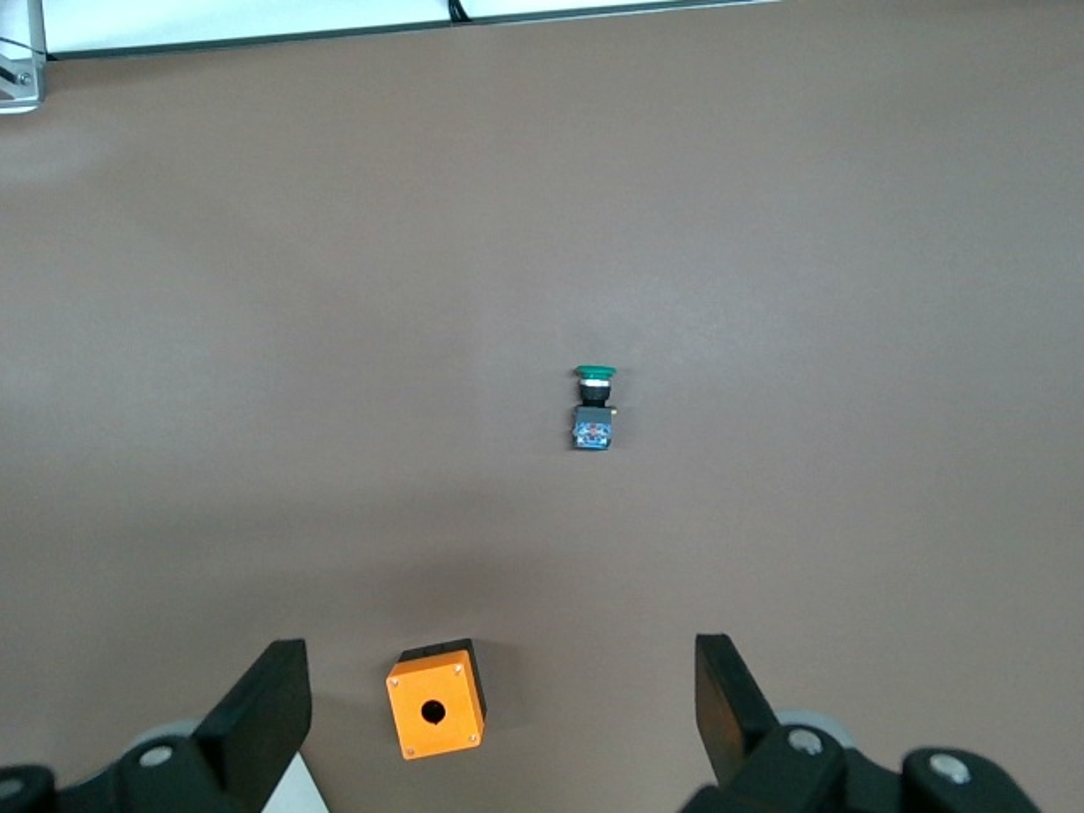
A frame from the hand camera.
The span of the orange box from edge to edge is 8.1 centimeters.
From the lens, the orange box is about 59.3 centimeters away.
